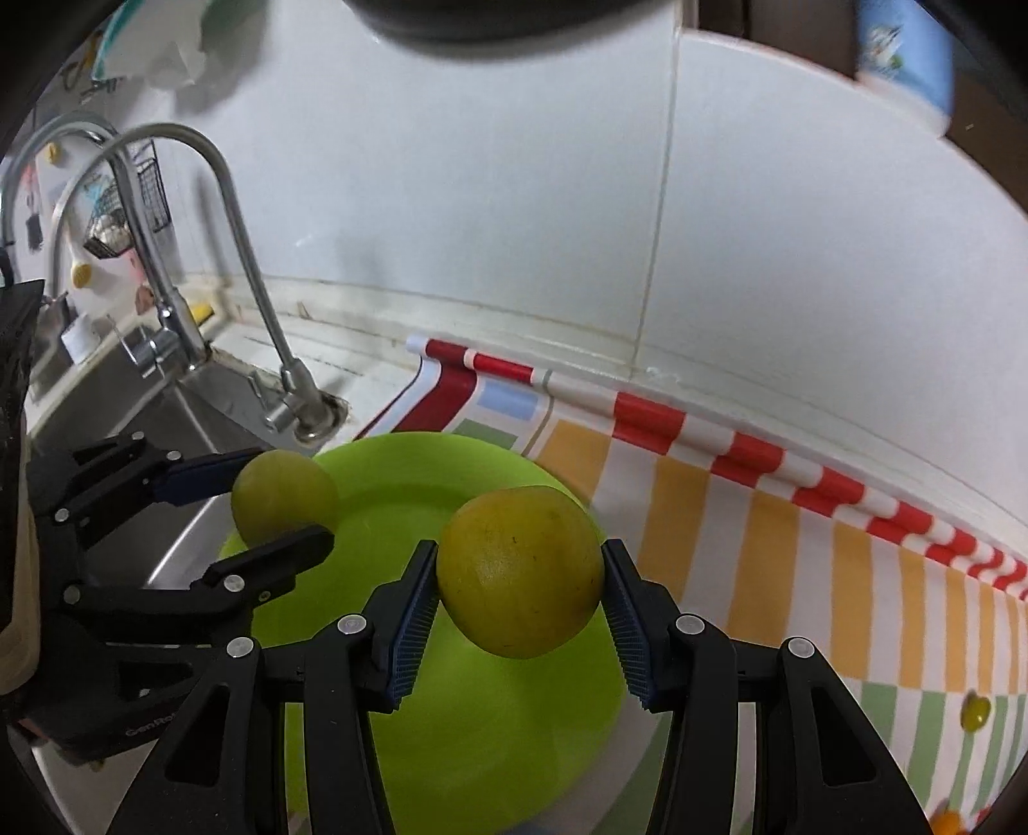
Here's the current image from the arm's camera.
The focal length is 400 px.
Q: Please say whether the yellower round fruit at (519, 563) is narrow enough for gripper fingers that open to 3 cm. True or false?
A: false
Q: From the yellower round fruit at (519, 563), which vertical direction in the image leads to the lime-green plate at (490, 737)? Say up or down.
A: down
Q: versus the yellower round fruit at (519, 563), is the lime-green plate at (490, 737) farther or closer in camera depth?
A: farther
